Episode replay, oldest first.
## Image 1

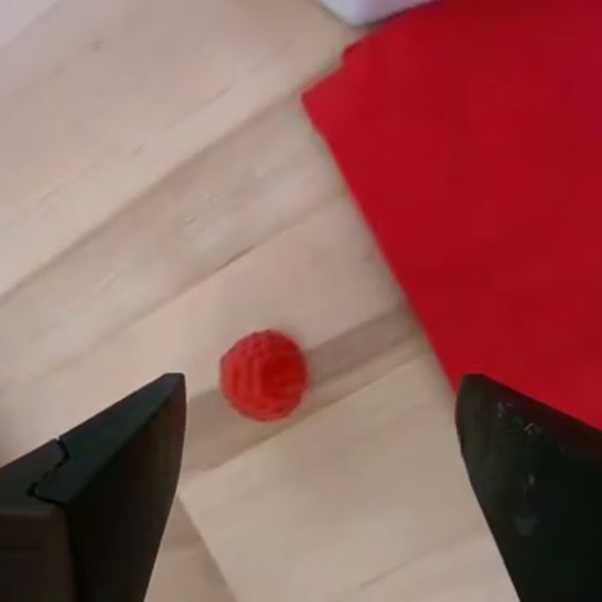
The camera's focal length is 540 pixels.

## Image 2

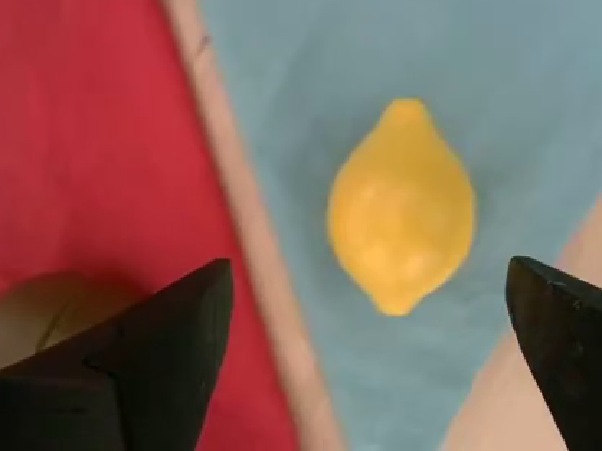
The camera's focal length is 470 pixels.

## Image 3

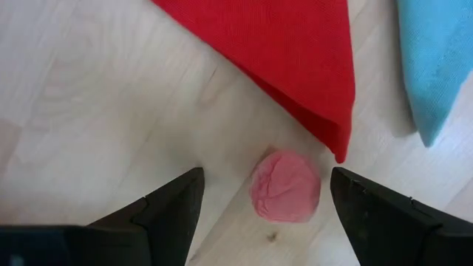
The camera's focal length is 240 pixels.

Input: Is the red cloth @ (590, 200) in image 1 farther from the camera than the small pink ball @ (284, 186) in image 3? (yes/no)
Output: Yes.
